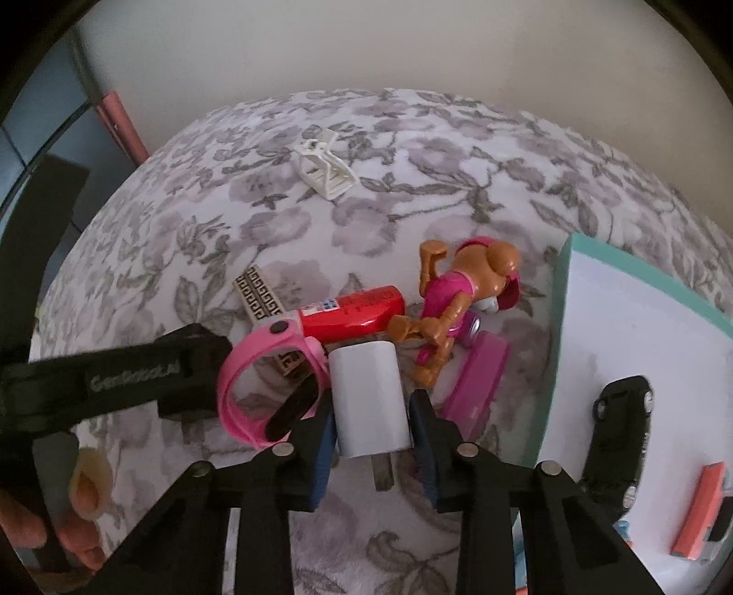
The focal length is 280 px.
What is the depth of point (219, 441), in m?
0.135
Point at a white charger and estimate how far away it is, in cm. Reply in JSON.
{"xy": [370, 412], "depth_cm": 9.2}
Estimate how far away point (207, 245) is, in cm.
21.0
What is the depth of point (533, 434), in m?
0.108
